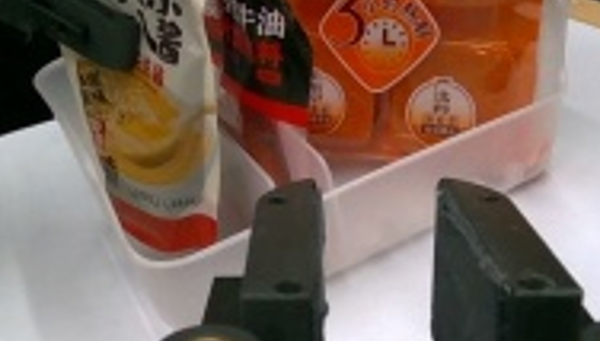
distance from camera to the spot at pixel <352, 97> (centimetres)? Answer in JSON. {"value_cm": 36.1}
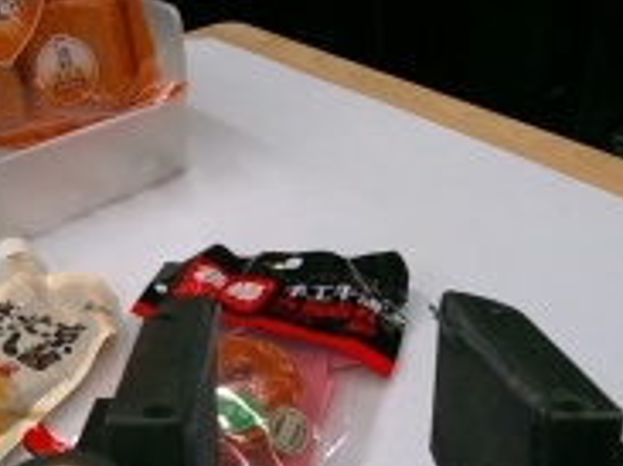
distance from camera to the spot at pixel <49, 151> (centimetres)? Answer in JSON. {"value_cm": 37.6}
